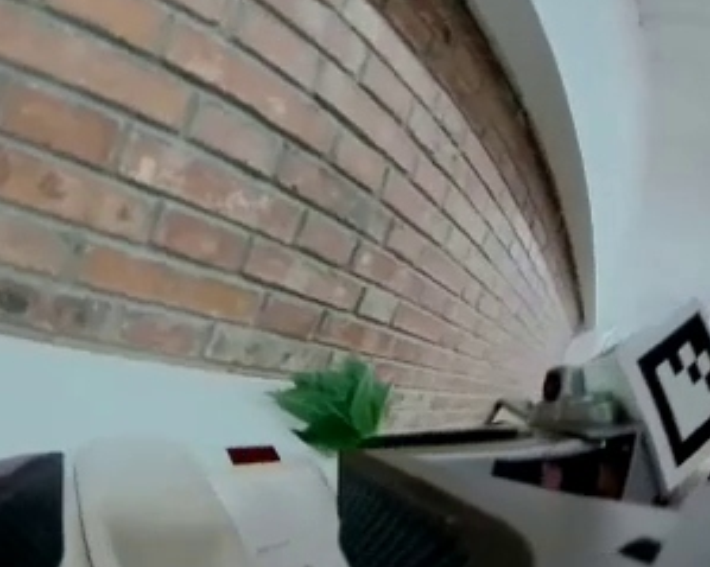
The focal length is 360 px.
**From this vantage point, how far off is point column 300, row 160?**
412 millimetres

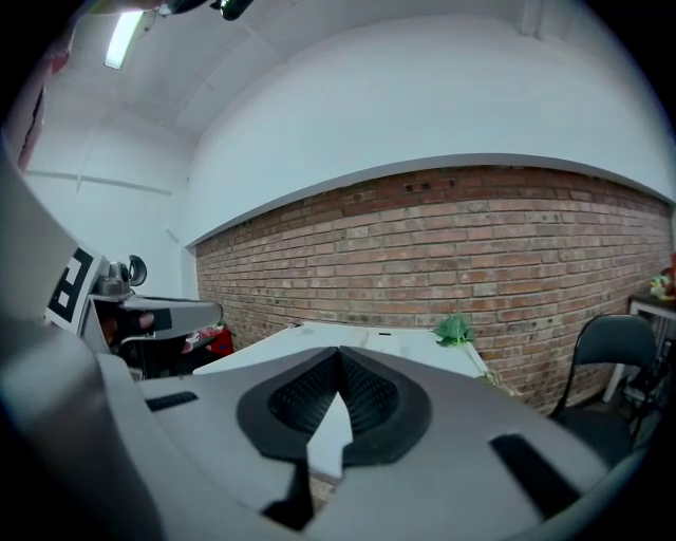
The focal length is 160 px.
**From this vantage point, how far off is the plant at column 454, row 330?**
420 millimetres

